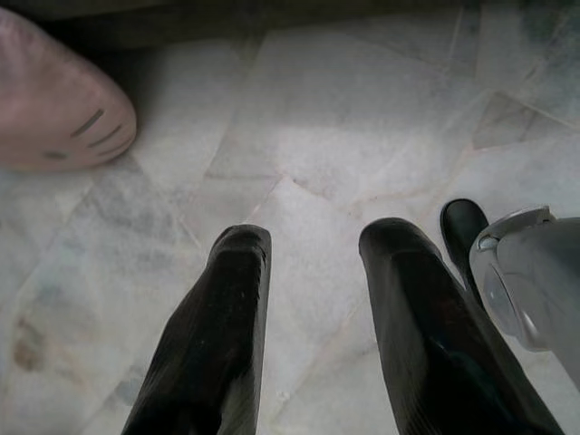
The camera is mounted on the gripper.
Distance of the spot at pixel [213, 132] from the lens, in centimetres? about 69.9 cm
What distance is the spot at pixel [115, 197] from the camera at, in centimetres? about 75.2 cm
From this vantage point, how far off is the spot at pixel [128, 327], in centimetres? about 74.9 cm
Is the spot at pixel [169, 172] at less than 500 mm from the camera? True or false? false
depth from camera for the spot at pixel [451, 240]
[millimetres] about 551 mm
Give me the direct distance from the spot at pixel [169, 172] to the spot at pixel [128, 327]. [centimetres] about 32.8 cm
